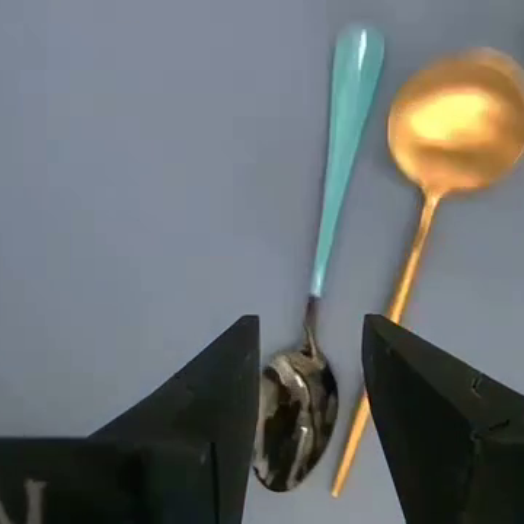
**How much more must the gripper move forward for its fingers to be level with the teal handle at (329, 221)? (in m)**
0.105 m.

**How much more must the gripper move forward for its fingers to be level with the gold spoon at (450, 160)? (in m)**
0.086 m.

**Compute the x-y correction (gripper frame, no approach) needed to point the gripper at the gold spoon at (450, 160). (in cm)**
Right 5.6 cm, then up 2.7 cm.

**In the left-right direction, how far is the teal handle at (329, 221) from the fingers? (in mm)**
Right 13 mm.

